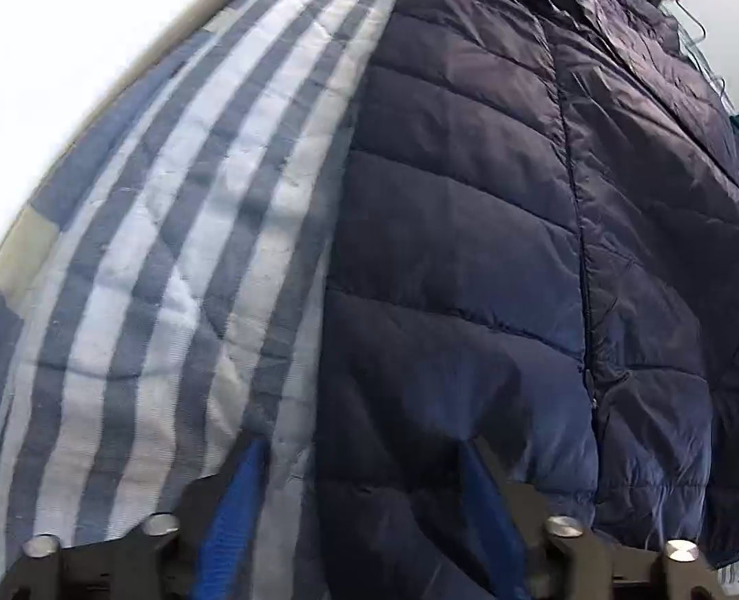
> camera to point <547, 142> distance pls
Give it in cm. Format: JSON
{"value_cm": 18.8}
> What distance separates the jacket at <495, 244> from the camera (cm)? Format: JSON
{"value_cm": 15.5}
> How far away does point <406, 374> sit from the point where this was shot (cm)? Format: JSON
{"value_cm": 12.5}
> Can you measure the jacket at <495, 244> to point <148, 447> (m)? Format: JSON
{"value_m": 0.138}
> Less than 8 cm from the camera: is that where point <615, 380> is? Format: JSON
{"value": false}
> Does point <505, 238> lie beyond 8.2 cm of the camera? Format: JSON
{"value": true}
